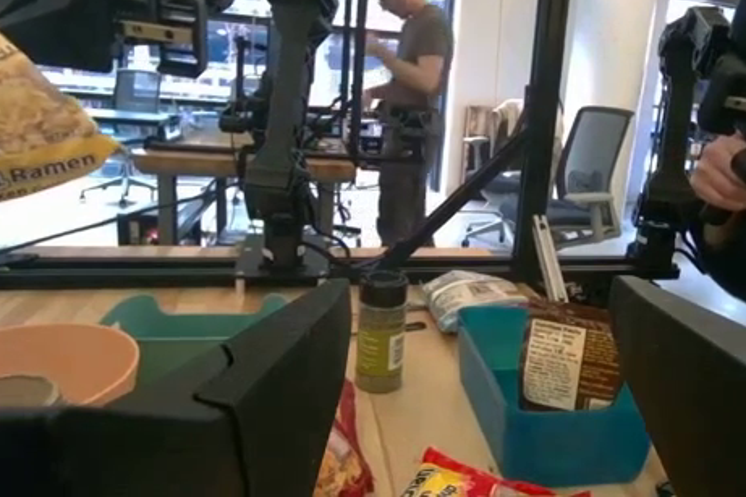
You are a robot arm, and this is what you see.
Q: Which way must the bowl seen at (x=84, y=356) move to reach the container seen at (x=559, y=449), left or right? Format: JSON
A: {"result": "right"}
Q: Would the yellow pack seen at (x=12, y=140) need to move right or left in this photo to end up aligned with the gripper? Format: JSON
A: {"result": "right"}
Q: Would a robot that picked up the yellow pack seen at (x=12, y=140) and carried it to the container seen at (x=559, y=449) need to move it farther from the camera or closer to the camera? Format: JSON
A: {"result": "farther"}
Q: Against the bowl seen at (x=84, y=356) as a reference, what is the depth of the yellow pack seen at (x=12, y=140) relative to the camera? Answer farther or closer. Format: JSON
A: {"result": "closer"}
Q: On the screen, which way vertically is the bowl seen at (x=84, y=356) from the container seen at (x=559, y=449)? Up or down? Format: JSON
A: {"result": "up"}
